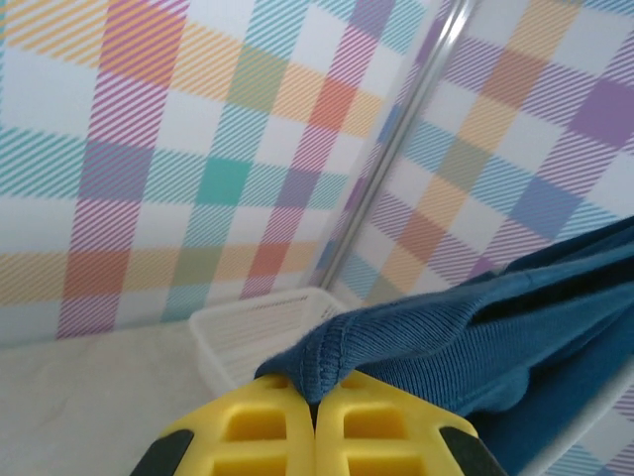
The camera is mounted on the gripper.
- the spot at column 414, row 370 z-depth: 10 centimeters
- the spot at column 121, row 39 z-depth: 45 centimeters
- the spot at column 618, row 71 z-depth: 61 centimeters
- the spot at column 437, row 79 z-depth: 82 centimeters
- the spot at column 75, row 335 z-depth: 65 centimeters
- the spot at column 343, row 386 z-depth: 8 centimeters
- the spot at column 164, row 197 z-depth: 61 centimeters
